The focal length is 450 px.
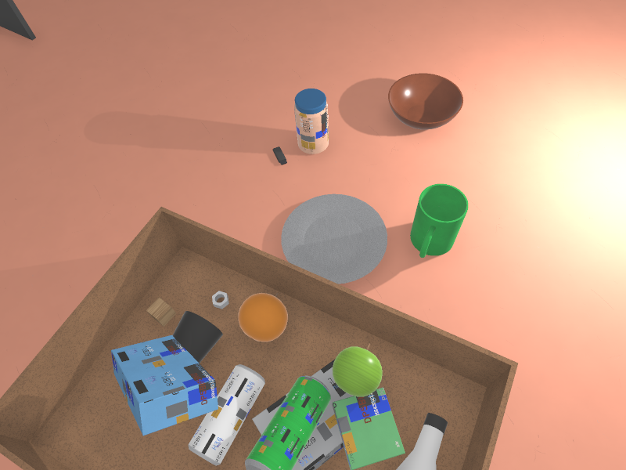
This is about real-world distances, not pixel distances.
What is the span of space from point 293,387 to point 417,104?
2.357ft

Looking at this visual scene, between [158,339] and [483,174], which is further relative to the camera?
[483,174]

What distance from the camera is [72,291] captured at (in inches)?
32.23

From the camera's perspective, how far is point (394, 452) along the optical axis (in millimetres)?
576

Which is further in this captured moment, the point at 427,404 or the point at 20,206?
the point at 20,206

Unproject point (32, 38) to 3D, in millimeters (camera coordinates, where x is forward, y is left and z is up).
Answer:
(1243, 781, 545)

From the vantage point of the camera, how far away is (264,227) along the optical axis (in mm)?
875

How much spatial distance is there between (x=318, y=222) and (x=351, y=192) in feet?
0.333

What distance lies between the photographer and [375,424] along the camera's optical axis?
0.591 meters

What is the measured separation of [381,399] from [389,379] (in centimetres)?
10.3

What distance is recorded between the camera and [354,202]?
880mm

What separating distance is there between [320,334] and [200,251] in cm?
27.1

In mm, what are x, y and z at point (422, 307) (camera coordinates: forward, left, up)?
(770, -190, -125)

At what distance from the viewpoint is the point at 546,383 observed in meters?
0.693

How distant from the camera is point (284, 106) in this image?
105.8 cm

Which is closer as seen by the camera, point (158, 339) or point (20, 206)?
point (158, 339)

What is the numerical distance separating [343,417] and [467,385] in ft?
0.734

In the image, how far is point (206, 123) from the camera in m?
1.039

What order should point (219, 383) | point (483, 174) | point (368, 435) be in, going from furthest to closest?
1. point (483, 174)
2. point (219, 383)
3. point (368, 435)

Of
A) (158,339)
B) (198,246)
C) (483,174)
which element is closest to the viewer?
(158,339)

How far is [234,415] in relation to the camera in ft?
2.105

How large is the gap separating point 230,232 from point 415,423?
0.473 metres

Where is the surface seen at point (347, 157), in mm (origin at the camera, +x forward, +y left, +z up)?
(963, -73, 168)
